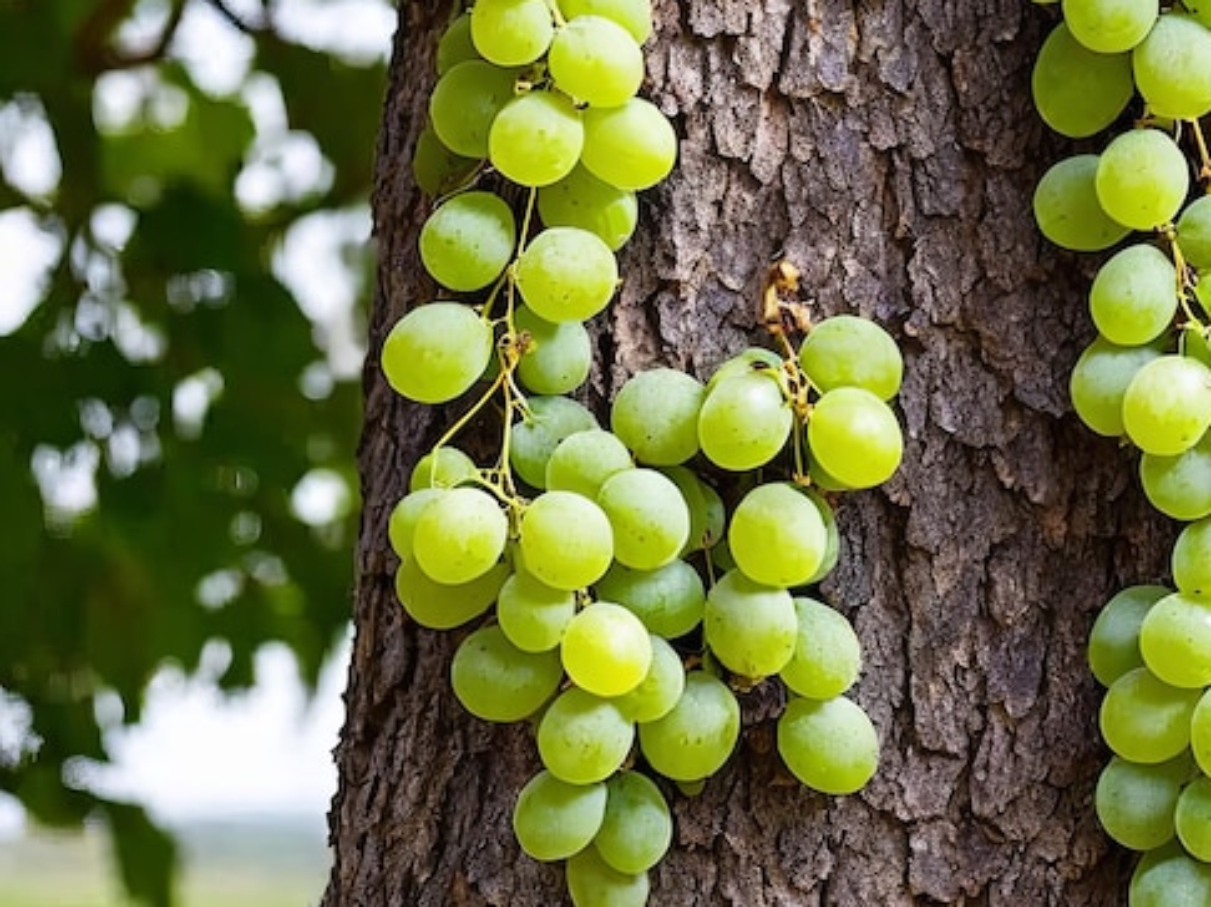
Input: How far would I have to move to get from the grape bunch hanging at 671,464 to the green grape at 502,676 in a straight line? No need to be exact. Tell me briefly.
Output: 51mm or so.
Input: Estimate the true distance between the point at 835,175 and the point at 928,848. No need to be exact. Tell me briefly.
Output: Estimated: 132mm.
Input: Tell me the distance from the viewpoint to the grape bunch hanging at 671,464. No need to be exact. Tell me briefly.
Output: 531mm or so.
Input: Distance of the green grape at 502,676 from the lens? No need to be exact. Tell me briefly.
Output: 524mm or so.
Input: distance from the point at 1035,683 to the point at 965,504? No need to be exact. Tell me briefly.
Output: Somewhere around 37mm.
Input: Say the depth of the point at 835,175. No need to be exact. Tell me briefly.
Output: 546mm, roughly.
